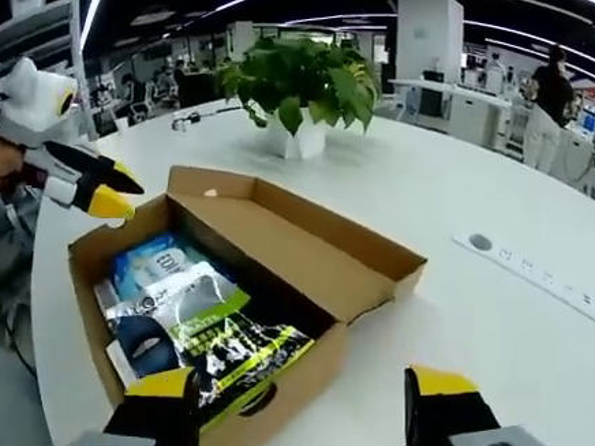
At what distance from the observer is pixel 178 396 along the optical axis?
78 mm

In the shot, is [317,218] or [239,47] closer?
[317,218]

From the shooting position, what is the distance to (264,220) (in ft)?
1.286

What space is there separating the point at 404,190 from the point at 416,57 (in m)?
5.381

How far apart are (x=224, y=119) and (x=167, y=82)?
555.7 cm

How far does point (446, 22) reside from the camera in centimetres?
371.3

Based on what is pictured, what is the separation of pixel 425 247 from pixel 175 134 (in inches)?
38.38

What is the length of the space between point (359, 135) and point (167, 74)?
20.951 ft

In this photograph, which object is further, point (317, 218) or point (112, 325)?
point (317, 218)

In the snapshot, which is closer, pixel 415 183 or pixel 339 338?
pixel 339 338

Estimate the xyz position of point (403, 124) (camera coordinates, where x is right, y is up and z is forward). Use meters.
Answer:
(0.385, 0.368, 0.968)

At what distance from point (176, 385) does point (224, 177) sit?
0.369 meters

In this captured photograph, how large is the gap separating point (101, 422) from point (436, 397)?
288mm

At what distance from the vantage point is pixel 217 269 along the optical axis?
0.915 ft

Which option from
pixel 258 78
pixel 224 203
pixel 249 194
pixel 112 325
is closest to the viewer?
pixel 112 325

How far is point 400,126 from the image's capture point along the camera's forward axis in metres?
0.946

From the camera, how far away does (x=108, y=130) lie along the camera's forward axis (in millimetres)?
4177

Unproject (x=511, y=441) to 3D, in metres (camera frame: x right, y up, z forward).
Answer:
(0.054, -0.053, 0.040)

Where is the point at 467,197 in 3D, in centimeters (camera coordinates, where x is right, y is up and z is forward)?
(34.0, 5.8, 50.6)

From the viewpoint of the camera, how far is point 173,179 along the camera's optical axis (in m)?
0.361

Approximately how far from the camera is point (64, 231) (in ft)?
1.554

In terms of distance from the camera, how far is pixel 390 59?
502.6 cm

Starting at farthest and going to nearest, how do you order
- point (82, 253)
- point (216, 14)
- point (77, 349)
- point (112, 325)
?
point (216, 14)
point (82, 253)
point (77, 349)
point (112, 325)
